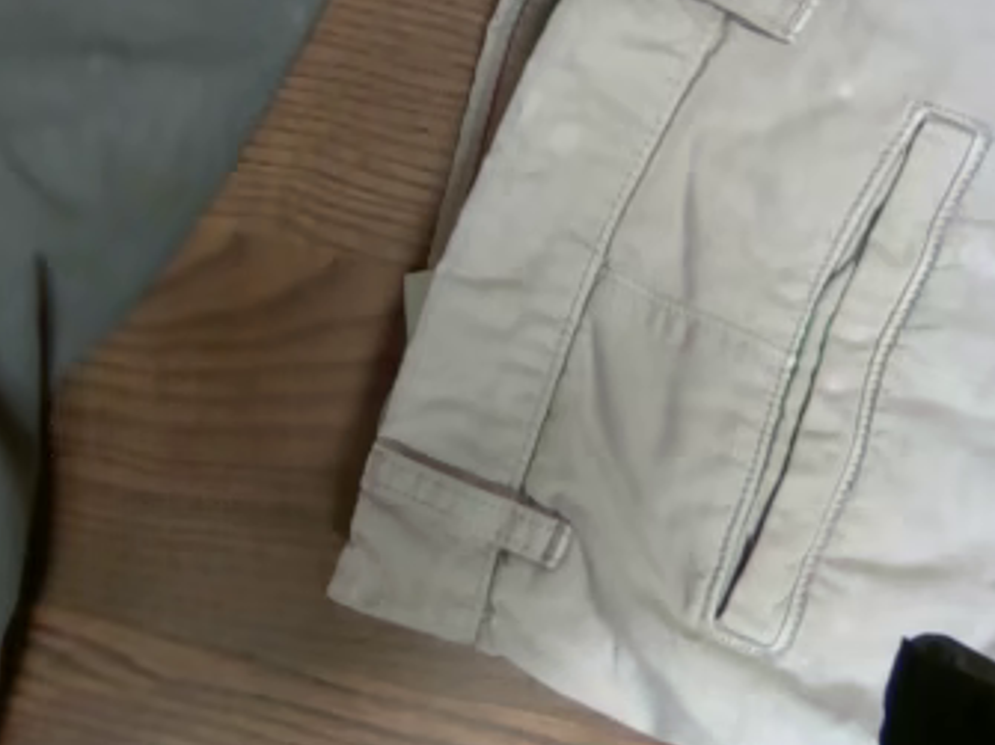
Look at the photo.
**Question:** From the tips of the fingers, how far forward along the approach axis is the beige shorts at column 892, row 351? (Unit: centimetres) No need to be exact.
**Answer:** 17 cm or so.

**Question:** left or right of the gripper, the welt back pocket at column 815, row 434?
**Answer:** Going by the photo, right.

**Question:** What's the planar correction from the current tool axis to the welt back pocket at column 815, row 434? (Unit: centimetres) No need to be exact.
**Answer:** The gripper should go 11 cm to the right and 7 cm down.

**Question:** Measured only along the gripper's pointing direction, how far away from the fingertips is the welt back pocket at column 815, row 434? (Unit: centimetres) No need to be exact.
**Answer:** About 15 cm along the axis.

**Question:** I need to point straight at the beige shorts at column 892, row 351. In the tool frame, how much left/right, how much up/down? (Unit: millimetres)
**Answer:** In the tool frame, pointing the fingers straight at the beige shorts at column 892, row 351 calls for a shift of 128 mm to the right and 51 mm down.

